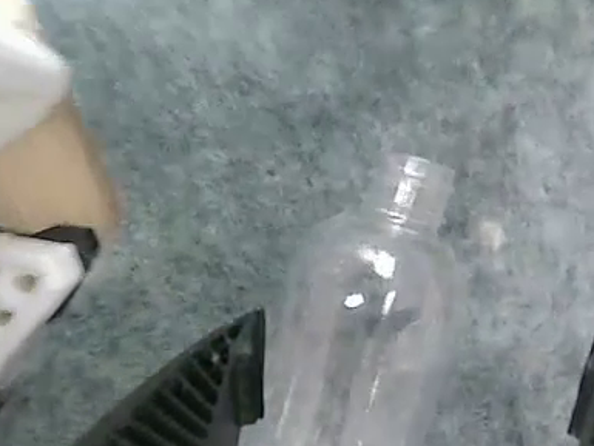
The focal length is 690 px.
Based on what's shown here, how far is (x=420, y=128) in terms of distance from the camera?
17.9 cm

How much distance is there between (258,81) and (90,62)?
1.68 inches

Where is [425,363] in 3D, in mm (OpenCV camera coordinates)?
(34, 37, 182)

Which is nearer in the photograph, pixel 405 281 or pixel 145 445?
pixel 145 445

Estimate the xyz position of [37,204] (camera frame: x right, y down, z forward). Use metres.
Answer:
(-0.056, -0.004, 0.156)

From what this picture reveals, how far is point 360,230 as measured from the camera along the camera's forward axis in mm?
181

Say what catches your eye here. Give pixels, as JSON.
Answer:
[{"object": "clear bottle", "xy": [355, 389]}]

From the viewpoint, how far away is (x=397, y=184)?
180 mm

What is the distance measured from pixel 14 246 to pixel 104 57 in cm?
5.6

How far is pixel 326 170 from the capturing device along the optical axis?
18.1cm

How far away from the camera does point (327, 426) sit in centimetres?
18.3

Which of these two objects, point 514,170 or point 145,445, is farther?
point 514,170

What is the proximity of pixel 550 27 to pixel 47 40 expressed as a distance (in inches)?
5.07

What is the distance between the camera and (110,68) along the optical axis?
182mm

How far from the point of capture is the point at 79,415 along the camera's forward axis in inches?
7.30

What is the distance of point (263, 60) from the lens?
0.593 feet

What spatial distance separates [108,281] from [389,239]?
0.241ft
